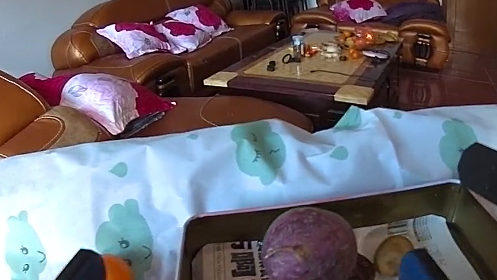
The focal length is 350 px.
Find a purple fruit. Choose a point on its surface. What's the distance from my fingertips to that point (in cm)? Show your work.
Where the fingertips would meet: pixel (249, 243), depth ≈ 13.1 cm
Purple fruit: pixel (310, 245), depth ≈ 17.9 cm
Forward = object depth − fingertip depth = 17.9 − 13.1 = 4.8 cm
Right of the fingertips ≈ 3.2 cm
Down from the fingertips ≈ 1.4 cm
Total distance = √(forward² + right² + down²) = √(4.8² + 3.2² + 1.4²) = 5.9 cm
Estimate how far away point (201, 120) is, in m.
1.39
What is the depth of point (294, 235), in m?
0.18
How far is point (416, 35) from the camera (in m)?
2.85
